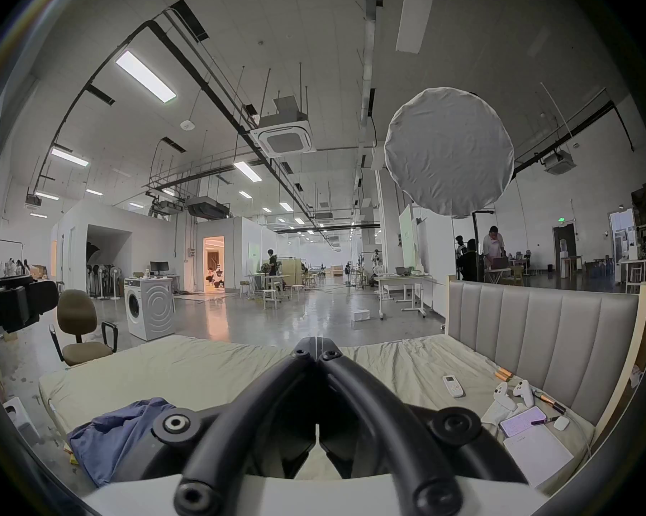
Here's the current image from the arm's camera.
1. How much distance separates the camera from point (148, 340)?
188.6 centimetres
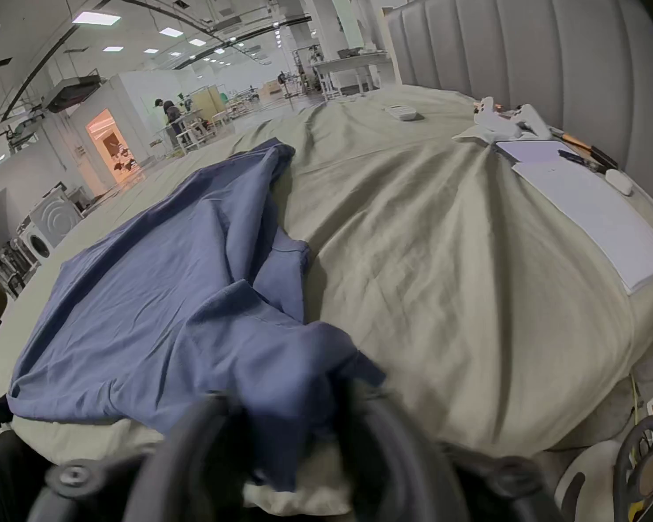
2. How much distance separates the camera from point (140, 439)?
10.9 centimetres
